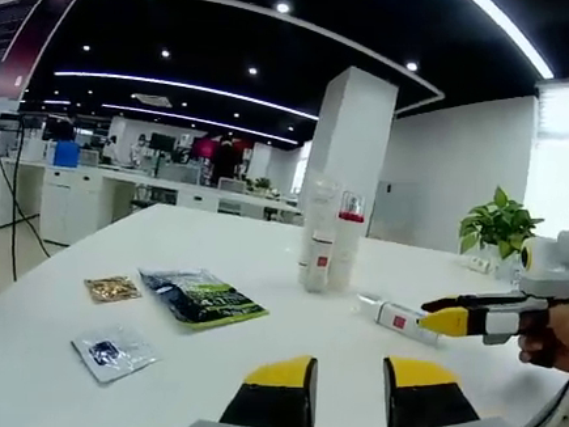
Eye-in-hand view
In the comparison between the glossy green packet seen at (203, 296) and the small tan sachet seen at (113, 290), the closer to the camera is the small tan sachet.
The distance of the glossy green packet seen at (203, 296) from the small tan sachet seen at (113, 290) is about 0.11 meters.
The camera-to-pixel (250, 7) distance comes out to 2.19 meters.
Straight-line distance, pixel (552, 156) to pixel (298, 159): 4.25 meters.
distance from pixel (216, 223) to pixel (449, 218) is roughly 2.65 meters
